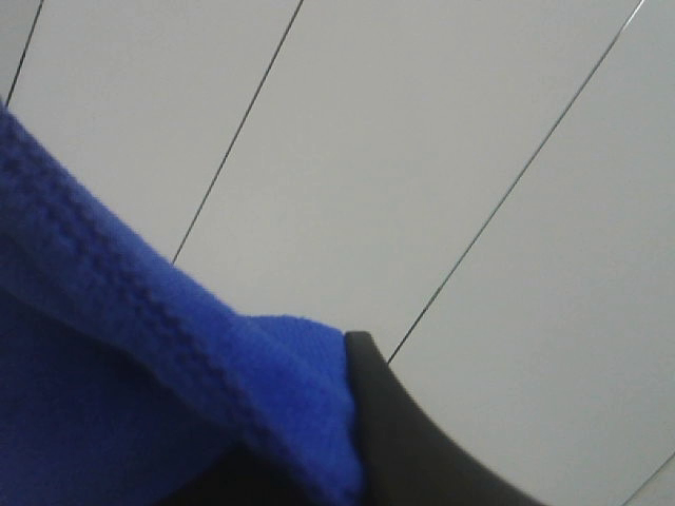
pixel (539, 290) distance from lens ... 664 millimetres
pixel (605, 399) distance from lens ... 680 millimetres
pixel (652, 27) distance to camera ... 561 millimetres
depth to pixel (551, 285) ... 659 millimetres
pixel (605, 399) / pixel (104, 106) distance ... 791 millimetres
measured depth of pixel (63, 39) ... 762 millimetres
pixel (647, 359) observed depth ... 654 millimetres
